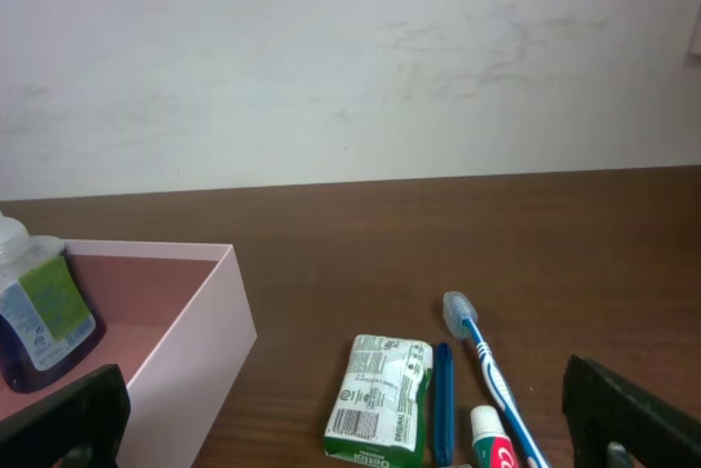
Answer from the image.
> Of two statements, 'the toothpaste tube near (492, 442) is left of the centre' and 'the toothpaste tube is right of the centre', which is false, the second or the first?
The first
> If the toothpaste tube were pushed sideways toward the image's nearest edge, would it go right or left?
Right
